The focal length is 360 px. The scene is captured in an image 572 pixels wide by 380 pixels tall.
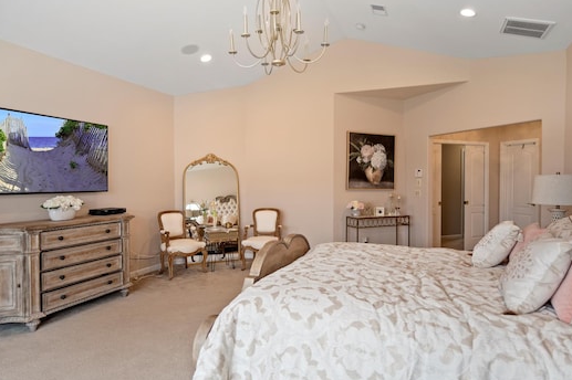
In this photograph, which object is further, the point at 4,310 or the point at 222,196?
the point at 222,196

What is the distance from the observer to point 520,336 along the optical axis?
158 centimetres

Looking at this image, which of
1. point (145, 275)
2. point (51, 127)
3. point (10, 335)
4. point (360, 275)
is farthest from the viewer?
point (145, 275)

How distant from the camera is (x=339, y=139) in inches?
212

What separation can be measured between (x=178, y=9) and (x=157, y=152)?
227 centimetres

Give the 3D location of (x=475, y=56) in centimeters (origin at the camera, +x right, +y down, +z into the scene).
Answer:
(243, -172, 463)

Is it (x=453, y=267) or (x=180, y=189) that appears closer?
(x=453, y=267)

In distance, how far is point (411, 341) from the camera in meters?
1.61

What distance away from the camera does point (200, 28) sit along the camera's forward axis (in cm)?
417

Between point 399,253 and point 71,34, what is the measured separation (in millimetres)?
3906

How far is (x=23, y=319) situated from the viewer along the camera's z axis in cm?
308

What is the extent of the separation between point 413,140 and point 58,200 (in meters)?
4.99

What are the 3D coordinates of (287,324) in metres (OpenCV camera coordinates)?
(0.00, 0.67, 1.78)

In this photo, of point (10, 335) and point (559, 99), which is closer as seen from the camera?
point (10, 335)

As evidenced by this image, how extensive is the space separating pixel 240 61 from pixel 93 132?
7.25 ft

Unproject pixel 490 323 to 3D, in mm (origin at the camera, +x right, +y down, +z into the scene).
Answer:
(929, 605, 1651)

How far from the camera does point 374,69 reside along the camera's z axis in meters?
5.16

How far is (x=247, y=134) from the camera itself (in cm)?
589

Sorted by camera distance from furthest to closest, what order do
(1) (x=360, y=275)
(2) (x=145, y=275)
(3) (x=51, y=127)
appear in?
(2) (x=145, y=275), (3) (x=51, y=127), (1) (x=360, y=275)

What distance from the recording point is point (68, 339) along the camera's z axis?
2981 millimetres

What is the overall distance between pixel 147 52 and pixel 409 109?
4.02 m

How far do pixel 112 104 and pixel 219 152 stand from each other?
69.4 inches

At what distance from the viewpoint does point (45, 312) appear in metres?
3.23
